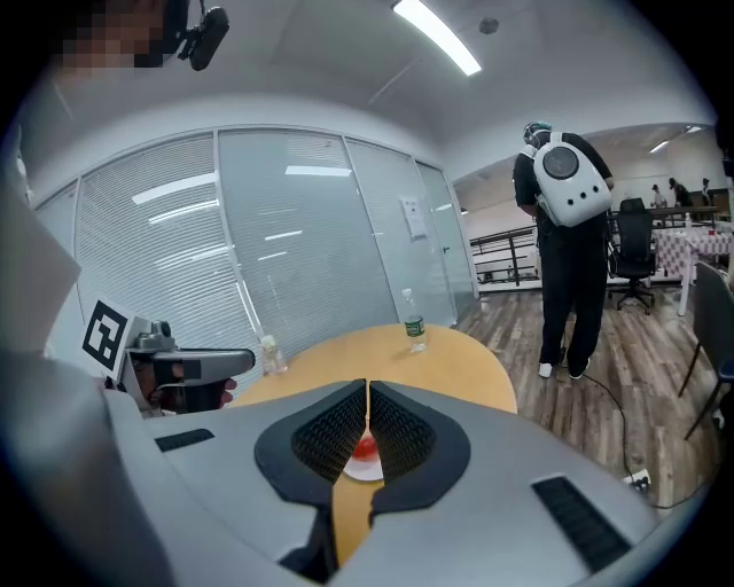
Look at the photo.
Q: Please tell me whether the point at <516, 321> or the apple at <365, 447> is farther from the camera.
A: point at <516, 321>
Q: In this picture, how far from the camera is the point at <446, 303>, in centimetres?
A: 208.5
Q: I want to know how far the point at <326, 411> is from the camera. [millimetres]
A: 72
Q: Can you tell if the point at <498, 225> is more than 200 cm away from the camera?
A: yes
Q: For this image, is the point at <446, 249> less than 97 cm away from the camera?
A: no
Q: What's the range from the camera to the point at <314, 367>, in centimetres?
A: 70.4
